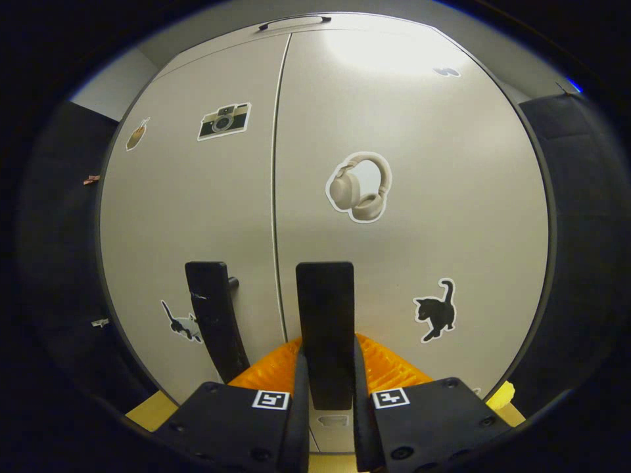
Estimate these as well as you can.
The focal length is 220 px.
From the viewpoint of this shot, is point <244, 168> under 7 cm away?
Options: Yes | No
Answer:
No
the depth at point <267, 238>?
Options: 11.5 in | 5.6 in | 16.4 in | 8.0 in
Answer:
5.6 in
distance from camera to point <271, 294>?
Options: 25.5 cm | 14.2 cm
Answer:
14.2 cm
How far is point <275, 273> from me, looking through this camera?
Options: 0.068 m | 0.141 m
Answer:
0.141 m
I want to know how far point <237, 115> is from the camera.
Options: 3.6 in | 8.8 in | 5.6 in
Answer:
5.6 in
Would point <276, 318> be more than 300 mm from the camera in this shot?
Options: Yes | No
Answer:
No
